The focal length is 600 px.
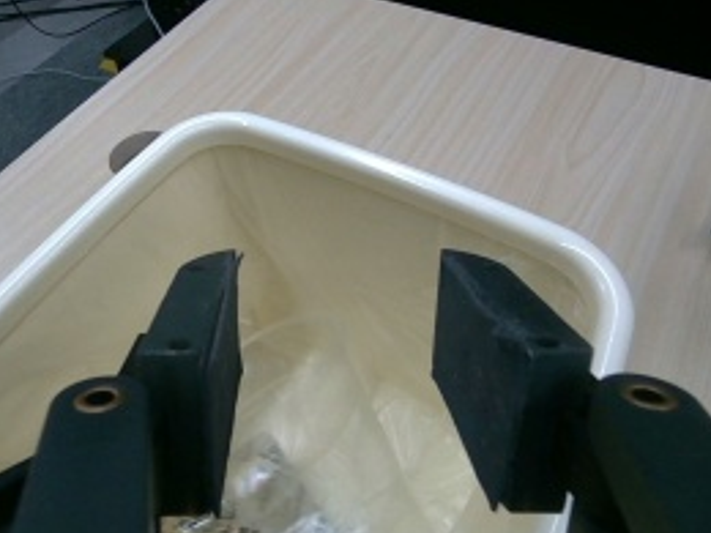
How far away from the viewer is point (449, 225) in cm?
19.4

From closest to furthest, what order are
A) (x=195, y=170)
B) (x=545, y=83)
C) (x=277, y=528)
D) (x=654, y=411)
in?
(x=654, y=411) → (x=195, y=170) → (x=277, y=528) → (x=545, y=83)

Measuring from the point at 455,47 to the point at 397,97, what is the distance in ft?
0.25

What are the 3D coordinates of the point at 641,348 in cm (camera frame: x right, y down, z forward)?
(14.7, 4.3, 32.4)

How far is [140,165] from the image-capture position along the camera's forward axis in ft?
0.62

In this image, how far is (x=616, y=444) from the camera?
0.210ft

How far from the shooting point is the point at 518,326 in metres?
0.08

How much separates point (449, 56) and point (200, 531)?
381 mm

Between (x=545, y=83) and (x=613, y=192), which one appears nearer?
(x=613, y=192)

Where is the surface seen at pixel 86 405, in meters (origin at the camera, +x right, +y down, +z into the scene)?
(-0.031, 0.016, 0.065)

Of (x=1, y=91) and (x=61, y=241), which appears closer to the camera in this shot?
(x=61, y=241)

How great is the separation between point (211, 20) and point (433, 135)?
0.780 feet

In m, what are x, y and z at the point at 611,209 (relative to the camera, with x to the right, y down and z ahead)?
(0.155, -0.035, 0.380)

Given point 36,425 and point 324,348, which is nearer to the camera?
point 36,425

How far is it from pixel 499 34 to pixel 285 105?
0.607ft

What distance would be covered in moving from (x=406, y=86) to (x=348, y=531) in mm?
318

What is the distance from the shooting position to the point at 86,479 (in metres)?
0.05

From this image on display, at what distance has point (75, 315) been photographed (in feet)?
0.61

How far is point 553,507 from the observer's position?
8.2 cm

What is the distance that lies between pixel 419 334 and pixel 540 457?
0.562ft

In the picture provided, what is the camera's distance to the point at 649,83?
0.45m

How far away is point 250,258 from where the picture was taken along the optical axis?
256 mm

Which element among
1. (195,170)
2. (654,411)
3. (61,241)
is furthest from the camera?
(195,170)
